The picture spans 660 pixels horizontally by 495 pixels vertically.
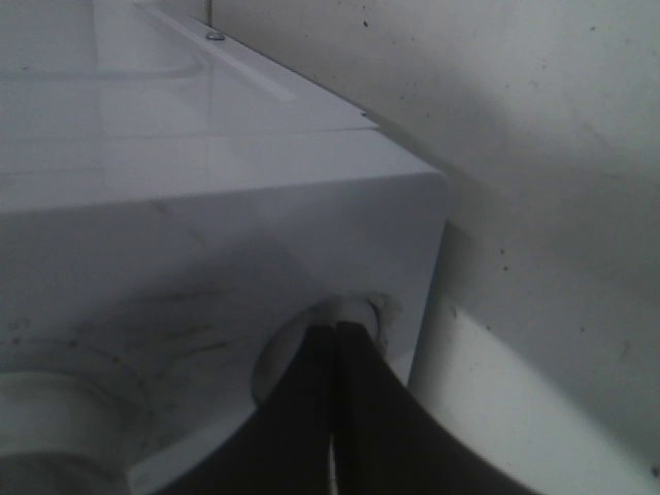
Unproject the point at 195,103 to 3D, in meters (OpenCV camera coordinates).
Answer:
(-0.037, -0.034, 0.143)

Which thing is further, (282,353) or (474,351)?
(474,351)

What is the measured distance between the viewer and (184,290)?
98 mm

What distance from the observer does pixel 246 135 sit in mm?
124

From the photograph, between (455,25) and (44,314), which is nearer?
(44,314)

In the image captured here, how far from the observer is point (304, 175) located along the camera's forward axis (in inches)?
4.16

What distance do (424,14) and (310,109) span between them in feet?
0.138

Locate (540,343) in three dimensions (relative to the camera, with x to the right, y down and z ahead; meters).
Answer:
(0.050, 0.028, 0.123)

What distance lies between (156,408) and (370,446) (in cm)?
5.2

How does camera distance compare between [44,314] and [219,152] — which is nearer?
[44,314]

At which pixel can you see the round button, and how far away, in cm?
(275, 356), 11.4 cm

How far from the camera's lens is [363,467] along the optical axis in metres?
0.065

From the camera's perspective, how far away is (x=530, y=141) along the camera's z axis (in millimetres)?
120

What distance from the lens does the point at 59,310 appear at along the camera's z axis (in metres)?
0.088

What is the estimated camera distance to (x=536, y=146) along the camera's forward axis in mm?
119

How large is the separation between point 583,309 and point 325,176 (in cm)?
6.3

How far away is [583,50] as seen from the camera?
0.349 ft

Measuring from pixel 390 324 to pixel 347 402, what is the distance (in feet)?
0.149
